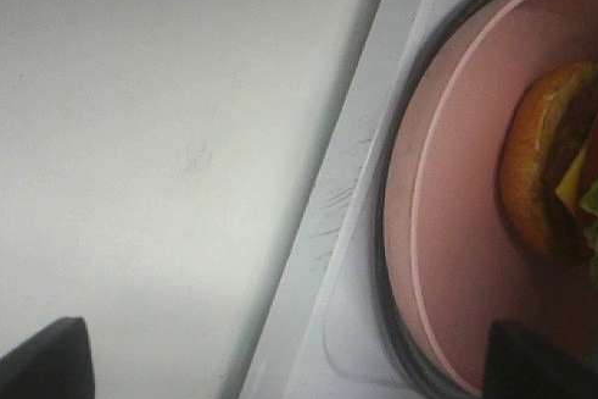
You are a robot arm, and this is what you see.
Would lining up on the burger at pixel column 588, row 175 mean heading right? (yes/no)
yes

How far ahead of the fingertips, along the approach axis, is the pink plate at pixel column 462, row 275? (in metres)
~0.176 m

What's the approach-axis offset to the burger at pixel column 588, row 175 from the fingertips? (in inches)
~6.2 in

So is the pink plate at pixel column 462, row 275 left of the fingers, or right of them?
right

